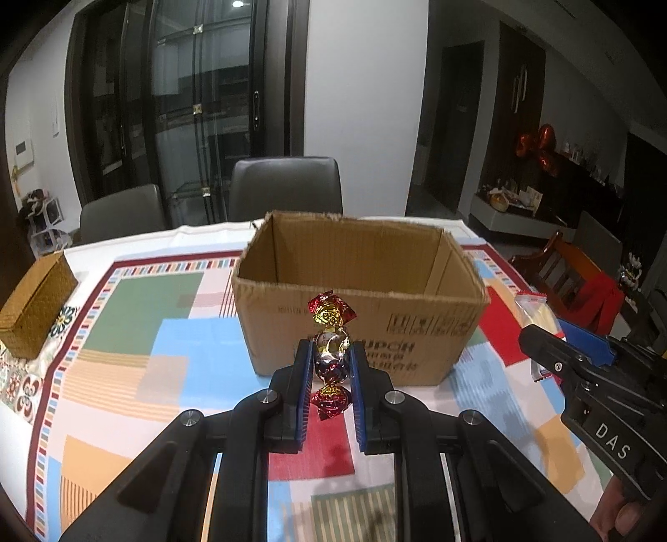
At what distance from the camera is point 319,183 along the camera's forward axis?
0.819 m

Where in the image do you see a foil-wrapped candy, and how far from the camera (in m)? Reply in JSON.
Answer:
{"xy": [331, 334], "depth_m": 0.118}

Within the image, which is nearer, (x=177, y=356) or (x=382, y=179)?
(x=177, y=356)

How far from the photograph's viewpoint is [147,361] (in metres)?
0.292

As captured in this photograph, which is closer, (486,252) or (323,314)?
(323,314)

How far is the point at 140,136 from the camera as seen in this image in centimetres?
104.7

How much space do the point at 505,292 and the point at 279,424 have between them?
0.539m

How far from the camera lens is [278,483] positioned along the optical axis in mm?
198

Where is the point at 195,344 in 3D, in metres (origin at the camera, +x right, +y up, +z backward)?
(-0.195, -0.088, -0.327)

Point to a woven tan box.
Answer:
(33, 309)

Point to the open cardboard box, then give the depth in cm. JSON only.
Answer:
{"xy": [358, 300], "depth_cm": 20.2}

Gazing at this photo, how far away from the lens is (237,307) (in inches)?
8.77

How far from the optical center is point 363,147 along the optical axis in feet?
3.860

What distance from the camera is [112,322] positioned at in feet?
1.102

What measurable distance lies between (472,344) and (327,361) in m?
0.334

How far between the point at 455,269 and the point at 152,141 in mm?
1637

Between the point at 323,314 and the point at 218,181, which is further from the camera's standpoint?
the point at 218,181

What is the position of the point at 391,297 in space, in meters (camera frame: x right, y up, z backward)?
(0.048, -0.011, -0.198)

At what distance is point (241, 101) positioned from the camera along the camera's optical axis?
1036 mm

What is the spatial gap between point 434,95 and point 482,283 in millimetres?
3588
